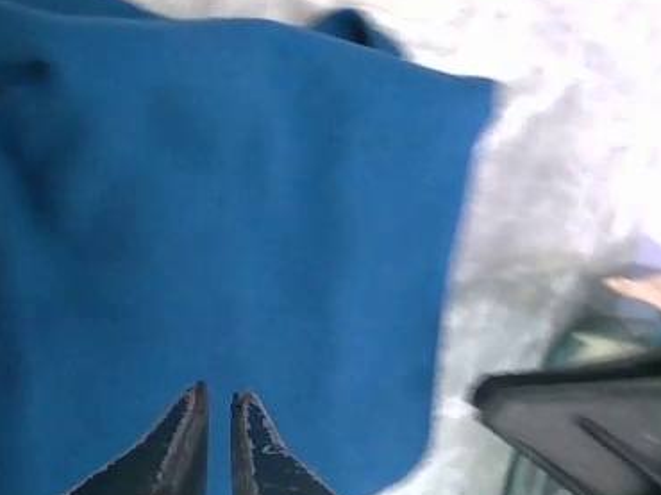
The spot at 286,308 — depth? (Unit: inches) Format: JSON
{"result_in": 9.4}

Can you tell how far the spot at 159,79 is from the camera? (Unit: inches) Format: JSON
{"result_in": 7.0}

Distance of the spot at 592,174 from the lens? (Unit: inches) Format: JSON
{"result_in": 21.6}

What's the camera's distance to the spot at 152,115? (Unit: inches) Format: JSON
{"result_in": 7.0}

